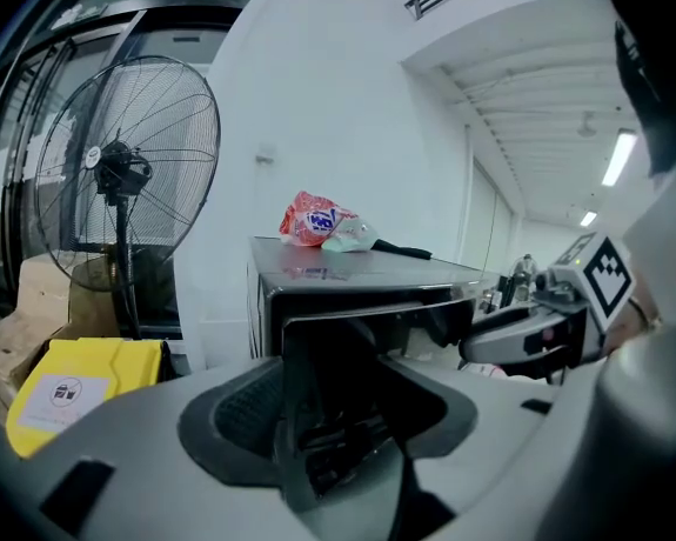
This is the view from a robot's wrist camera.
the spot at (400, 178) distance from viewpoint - 1.12 m.
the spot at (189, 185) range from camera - 0.57 m.
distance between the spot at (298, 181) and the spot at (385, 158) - 0.62 m.
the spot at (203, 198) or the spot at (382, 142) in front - The spot at (203, 198).
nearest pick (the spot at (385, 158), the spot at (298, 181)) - The spot at (298, 181).
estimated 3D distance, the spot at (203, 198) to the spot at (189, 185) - 0.36 m.
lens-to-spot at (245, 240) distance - 0.77 m.
